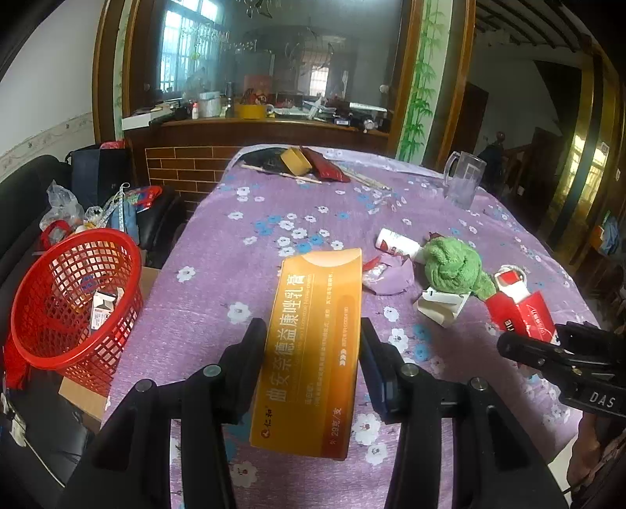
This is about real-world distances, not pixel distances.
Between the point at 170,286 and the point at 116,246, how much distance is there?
4.43 inches

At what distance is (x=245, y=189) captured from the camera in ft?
1.38

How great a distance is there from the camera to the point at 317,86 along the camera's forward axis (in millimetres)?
828

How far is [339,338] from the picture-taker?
10.4cm

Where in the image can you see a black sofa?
(24,204)

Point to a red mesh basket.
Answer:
(74,297)

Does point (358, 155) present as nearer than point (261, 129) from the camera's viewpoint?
Yes

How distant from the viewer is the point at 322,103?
2.619 ft

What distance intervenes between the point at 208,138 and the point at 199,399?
983 mm

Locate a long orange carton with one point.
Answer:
(313,352)

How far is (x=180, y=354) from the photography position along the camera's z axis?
175mm

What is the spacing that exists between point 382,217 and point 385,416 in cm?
38.7

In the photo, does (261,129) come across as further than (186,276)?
Yes

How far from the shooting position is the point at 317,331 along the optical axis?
108mm

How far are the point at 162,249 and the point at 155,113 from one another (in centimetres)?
59.1

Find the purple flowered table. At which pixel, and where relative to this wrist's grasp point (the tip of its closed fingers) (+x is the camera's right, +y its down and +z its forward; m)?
(242, 219), offset (-0.103, -0.098, 0.218)

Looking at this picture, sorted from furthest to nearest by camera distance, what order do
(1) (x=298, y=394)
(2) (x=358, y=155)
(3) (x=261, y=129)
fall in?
(3) (x=261, y=129) > (2) (x=358, y=155) > (1) (x=298, y=394)

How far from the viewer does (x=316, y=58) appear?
2.447 feet

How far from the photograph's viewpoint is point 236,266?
27.1cm

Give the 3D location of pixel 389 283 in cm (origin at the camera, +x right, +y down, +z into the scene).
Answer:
(8.4, 2.3, 25.1)

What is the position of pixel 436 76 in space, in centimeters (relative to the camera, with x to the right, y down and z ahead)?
(57.5, -85.3, 74.3)
